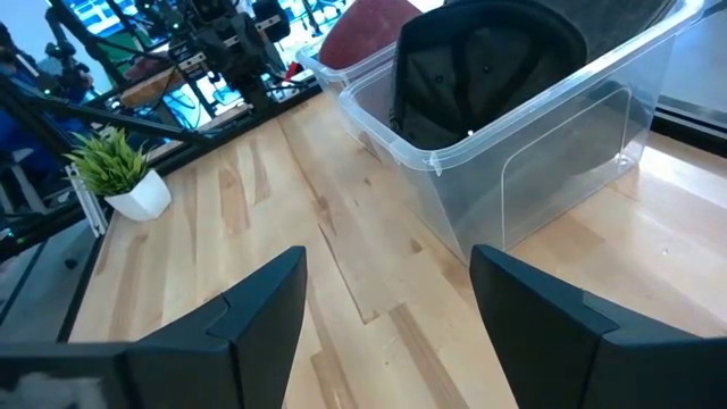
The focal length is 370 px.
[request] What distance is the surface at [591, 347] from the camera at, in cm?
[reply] 6.0 centimetres
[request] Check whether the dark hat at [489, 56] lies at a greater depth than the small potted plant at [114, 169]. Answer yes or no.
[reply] no
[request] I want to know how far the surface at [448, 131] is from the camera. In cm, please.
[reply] 41.1 centimetres
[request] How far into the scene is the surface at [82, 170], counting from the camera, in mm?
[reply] 578 millimetres
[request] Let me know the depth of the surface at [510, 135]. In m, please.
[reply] 0.263 metres
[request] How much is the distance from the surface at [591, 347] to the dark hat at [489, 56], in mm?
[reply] 376 millimetres
